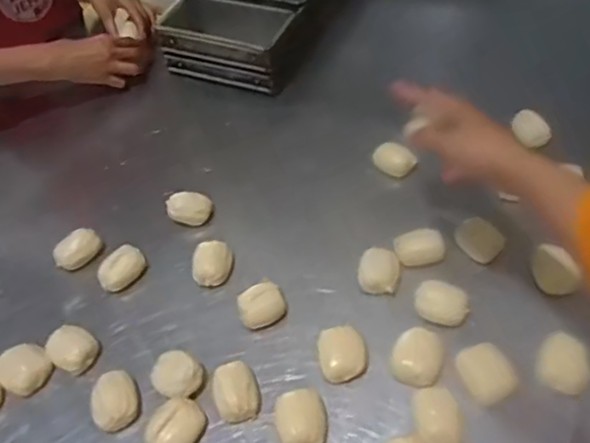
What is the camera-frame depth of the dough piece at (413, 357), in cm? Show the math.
Edge pixels: (417, 327), (417, 388)
Real span parallel to the image plane ≈ 6.4 cm
Span in the image = 388 − 327 = 61 px
Focal length ≈ 590 px
Distance = focal length × real span / span in the image = 590 × 6.4 / 61 = 61.9 cm
